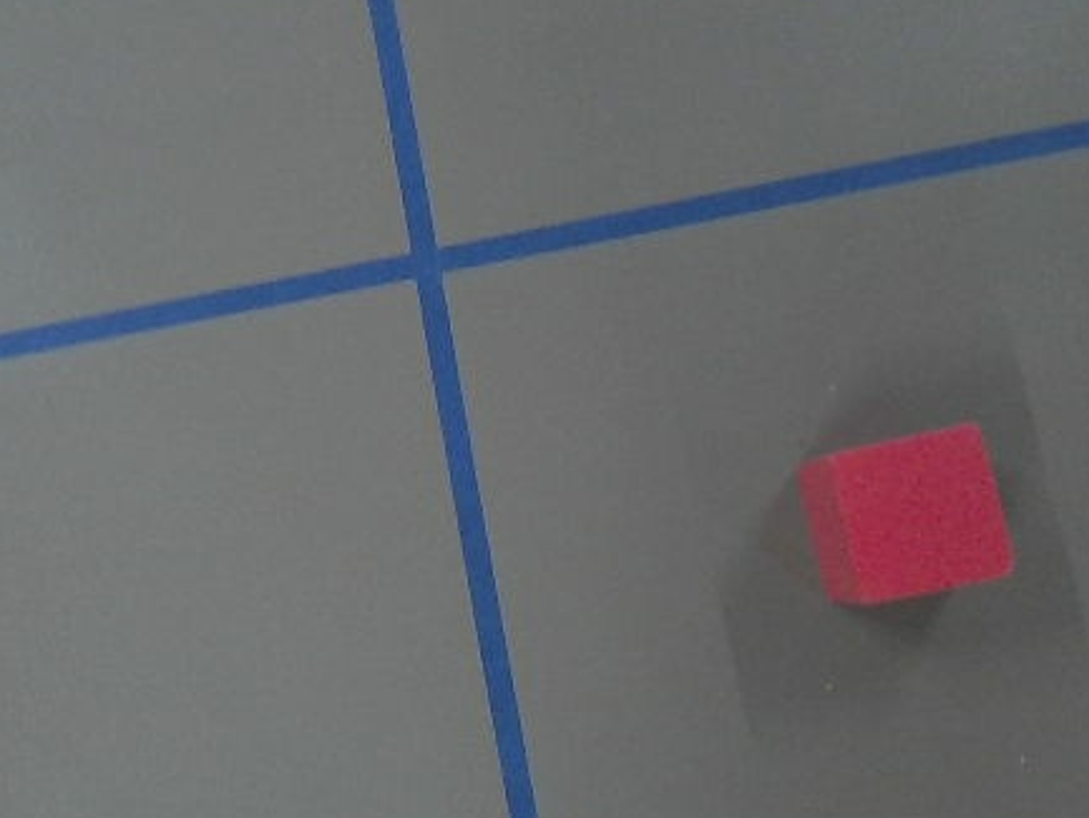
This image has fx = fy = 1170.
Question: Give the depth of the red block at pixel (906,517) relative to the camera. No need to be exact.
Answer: Approximately 15 in.

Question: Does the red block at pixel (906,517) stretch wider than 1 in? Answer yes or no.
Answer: Yes

